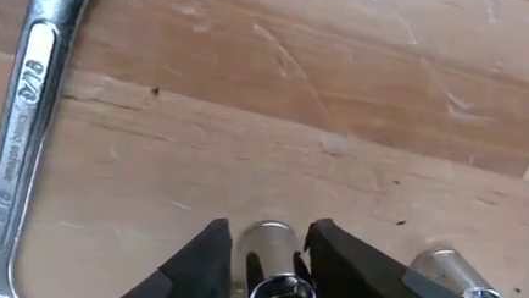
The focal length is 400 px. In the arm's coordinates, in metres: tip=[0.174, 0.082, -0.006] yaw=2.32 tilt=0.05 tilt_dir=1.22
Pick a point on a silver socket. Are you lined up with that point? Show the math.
Silver socket: at (268, 279)
Spot straight below the gripper: (275, 235)
Gap right in the picture ~ -0.003 m
Gap up in the picture ~ -0.002 m
Picture right, in the arm's axes = (cos(yaw), sin(yaw)) = (cos(2.32), sin(2.32)) = (-0.681, 0.732)
Picture up, in the arm's axes = (-sin(yaw), cos(yaw)) = (-0.732, -0.681)
Move = gap right * picture right + gap up * picture up = -0.003 * (-0.681, 0.732) + (-0.002) * (-0.732, -0.681) = (0.004, -0.001) m
Goal = tip + move = (0.174, 0.082) + (0.004, -0.001) = (0.178, 0.081) m
Length of the move = sqrt(0.004**2 + (-0.001)**2) = 0.004 m
Lined up (within 0.02 m)? 0.004 < 0.02, so yes
